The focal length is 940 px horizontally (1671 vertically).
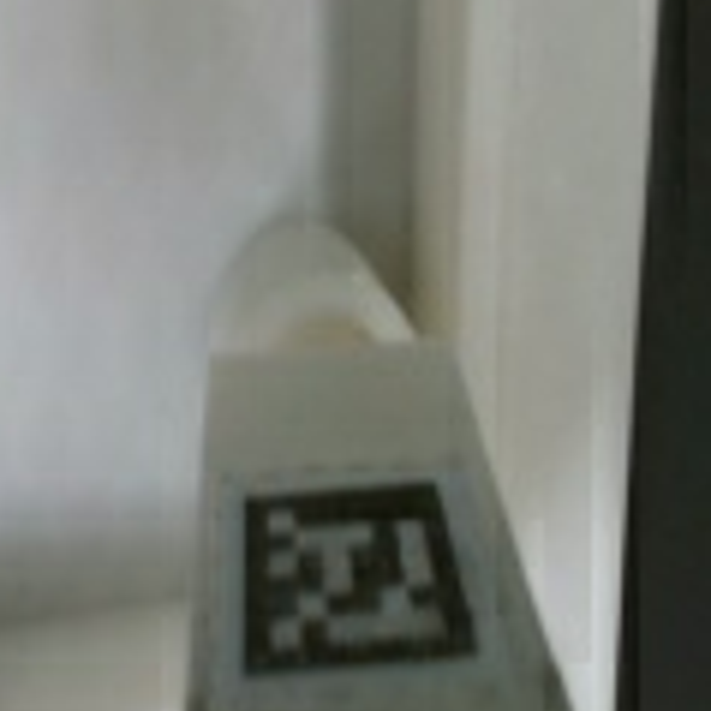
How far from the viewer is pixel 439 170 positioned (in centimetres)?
13.8

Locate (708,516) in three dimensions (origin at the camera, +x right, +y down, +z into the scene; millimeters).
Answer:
(64, 17, 176)

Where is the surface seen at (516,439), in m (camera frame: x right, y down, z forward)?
(0.023, 0.007, 0.134)

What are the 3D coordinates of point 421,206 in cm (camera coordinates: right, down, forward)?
(1.0, -1.3, 14.8)

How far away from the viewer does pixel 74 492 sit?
0.14 metres

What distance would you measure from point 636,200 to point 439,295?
0.03m

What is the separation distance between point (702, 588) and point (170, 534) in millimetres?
98

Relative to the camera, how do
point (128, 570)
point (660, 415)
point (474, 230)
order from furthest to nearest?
1. point (660, 415)
2. point (128, 570)
3. point (474, 230)

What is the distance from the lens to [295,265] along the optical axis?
13.4 cm

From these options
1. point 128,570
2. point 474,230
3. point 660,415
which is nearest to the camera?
point 474,230

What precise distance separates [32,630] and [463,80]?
8.1 cm

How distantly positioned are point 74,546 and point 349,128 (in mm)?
57

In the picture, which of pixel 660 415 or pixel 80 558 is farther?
pixel 660 415

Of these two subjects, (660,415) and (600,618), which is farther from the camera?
(660,415)

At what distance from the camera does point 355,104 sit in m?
0.15

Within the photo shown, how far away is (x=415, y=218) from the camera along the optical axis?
152 millimetres

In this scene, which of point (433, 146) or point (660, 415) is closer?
point (433, 146)

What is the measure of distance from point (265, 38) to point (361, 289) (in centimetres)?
2.9

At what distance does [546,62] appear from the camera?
5.02 inches

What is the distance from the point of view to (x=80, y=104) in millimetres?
139

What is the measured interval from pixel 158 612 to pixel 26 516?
22 mm

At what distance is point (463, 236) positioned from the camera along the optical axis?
12.8 cm

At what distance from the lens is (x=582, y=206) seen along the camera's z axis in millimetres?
131
